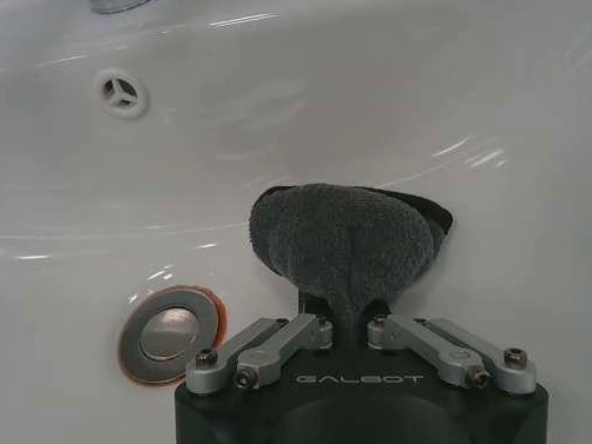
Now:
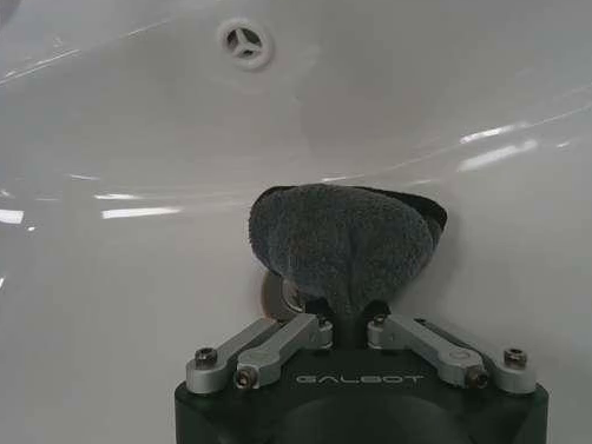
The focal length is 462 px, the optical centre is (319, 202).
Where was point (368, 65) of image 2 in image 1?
[237, 124]
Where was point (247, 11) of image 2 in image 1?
[124, 63]
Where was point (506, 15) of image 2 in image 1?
[357, 92]
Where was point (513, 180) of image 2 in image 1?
hidden
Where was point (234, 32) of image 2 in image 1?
[110, 82]
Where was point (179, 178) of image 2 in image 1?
[49, 220]
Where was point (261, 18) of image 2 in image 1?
[137, 71]
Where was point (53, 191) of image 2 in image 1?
out of view
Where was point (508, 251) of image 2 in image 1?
hidden
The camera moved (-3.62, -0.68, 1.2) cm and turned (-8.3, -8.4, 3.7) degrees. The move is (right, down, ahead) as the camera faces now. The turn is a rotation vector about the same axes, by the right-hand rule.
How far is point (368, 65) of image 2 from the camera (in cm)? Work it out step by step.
Match in image 1: (237, 124)
Lens distortion: small
With the camera's turn undone = (237, 124) rotated by (8.3, 8.4, -3.7) degrees = (297, 58)
Parallax in x = 297 - 368 = -71 px
Pixels from centre = 297 - 319 = -22 px
Depth = (focal length * move right - pixels from centre * move ahead) / parallax = (462 * (-3.62) - (-22) * 1.2) / (-71) = (-1672.44 - (-26.4)) / (-71) = -1646.04 / (-71) = 23.2 cm
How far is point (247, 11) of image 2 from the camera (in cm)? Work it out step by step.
Match in image 1: (124, 63)
Lens distortion: small
With the camera's turn undone = (124, 63) rotated by (8.3, 8.4, -3.7) degrees = (181, 7)
Parallax in x = 181 - 247 = -66 px
Pixels from centre = 181 - 319 = -138 px
Depth = (focal length * move right - pixels from centre * move ahead) / parallax = (462 * (-3.62) - (-138) * 1.2) / (-66) = (-1672.44 - (-165.6)) / (-66) = -1506.84 / (-66) = 22.8 cm
